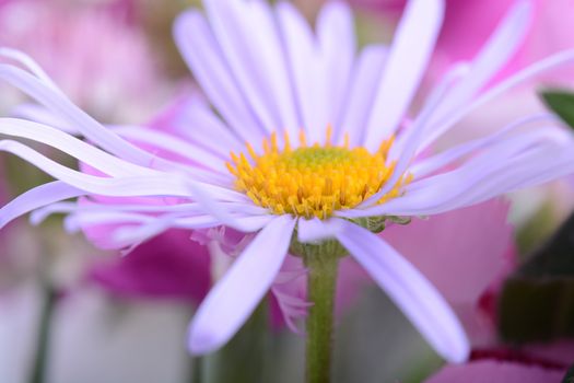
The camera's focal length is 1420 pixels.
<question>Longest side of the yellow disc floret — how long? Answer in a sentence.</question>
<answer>The actual length of the yellow disc floret is close to 0.015 meters.</answer>
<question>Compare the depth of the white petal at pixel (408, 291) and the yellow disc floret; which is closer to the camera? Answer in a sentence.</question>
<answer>Between the white petal at pixel (408, 291) and the yellow disc floret, the lens is nearest to the white petal.</answer>
